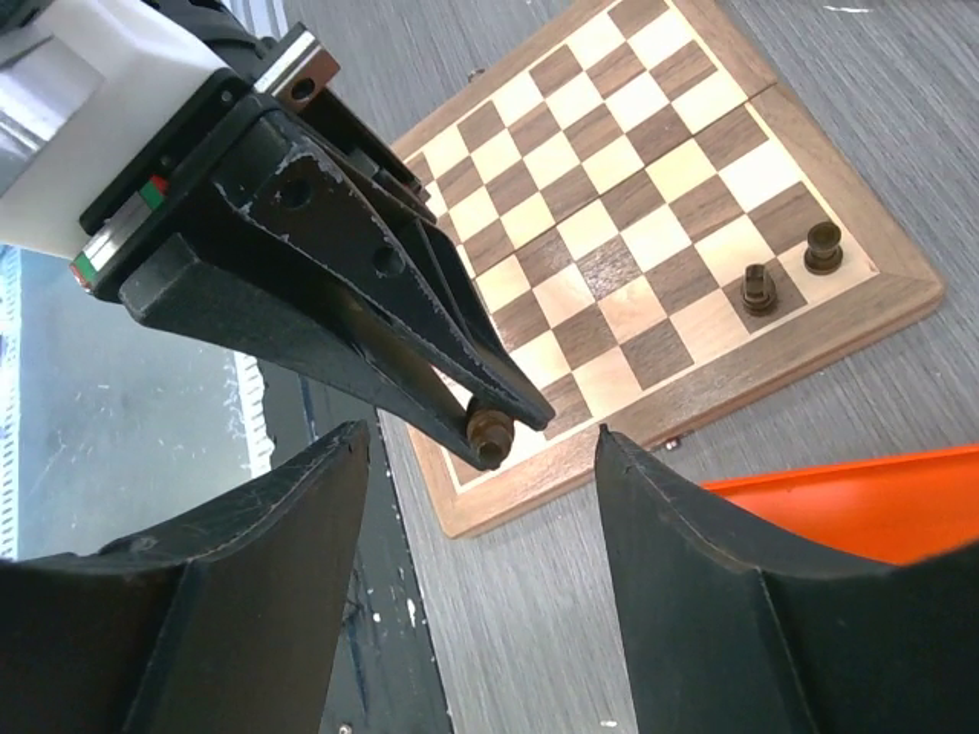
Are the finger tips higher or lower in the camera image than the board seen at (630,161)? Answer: lower
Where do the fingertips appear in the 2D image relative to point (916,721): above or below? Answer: above
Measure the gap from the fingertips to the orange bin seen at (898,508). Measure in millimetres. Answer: 235 millimeters
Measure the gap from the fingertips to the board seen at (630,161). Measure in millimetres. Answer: 261 millimeters
